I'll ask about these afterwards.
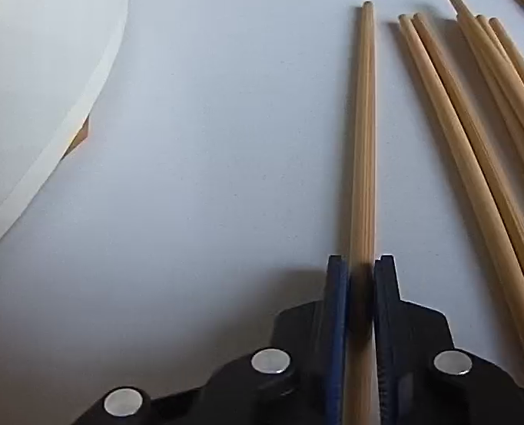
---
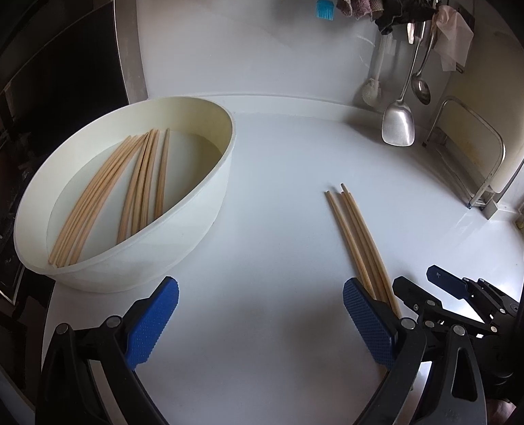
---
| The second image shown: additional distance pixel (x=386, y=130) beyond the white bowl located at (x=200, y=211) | 18.6 centimetres. |
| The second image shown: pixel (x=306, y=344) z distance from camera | 14.1 centimetres. |
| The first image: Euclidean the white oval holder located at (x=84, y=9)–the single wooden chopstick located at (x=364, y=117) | 10.2 centimetres. |
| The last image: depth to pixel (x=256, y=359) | 13.2 centimetres. |
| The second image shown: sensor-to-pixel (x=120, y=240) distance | 16.1 centimetres. |
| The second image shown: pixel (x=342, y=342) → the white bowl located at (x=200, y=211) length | 15.7 centimetres. |
